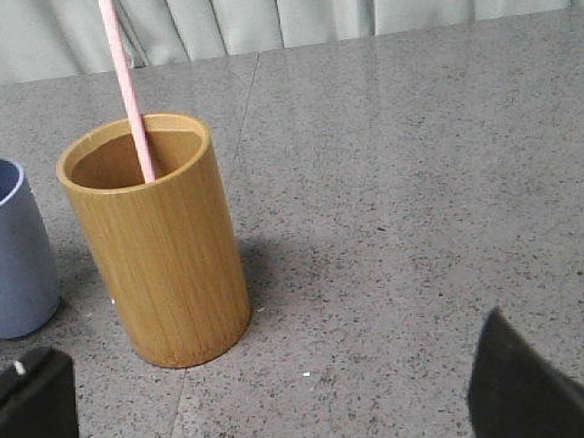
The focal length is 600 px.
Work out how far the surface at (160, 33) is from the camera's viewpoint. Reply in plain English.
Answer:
Somewhere near 72.3 centimeters.
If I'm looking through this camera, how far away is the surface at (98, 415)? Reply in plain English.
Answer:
34.0 centimeters.
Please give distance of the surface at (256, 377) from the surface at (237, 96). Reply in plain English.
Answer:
~37.6 centimeters
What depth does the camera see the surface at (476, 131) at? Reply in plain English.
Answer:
The camera is 52.2 centimeters from the surface at (476, 131).
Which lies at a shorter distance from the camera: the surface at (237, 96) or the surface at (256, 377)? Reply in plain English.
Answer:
Pretty sure it's the surface at (256, 377).
